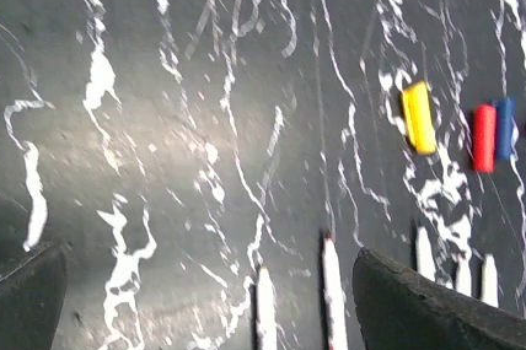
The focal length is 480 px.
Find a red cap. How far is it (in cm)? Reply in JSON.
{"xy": [484, 124], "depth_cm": 31.4}
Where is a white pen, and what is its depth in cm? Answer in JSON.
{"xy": [334, 294], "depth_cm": 27.8}
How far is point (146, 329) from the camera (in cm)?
24.7
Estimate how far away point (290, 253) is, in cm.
27.5
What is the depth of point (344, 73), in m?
0.288
